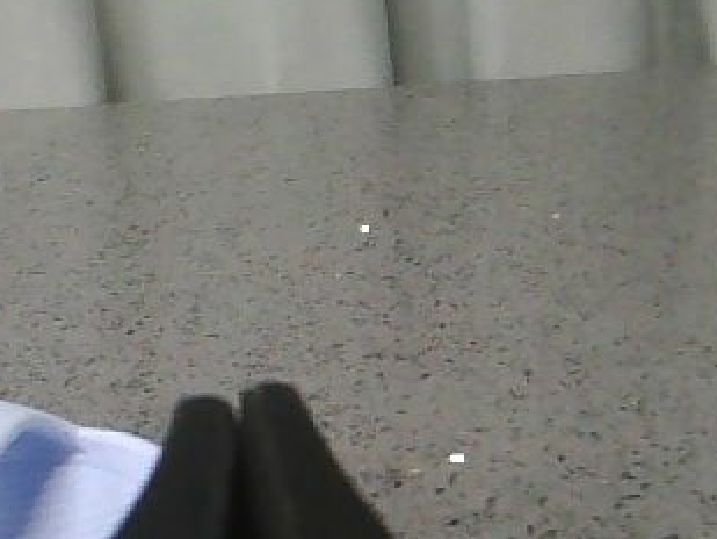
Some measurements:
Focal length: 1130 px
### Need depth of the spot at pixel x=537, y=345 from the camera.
0.353 m

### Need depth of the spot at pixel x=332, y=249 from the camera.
0.429 m

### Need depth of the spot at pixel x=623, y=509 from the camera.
0.281 m

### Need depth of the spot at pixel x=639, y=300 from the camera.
0.376 m

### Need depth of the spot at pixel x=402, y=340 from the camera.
0.362 m

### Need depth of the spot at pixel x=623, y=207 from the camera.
0.447 m

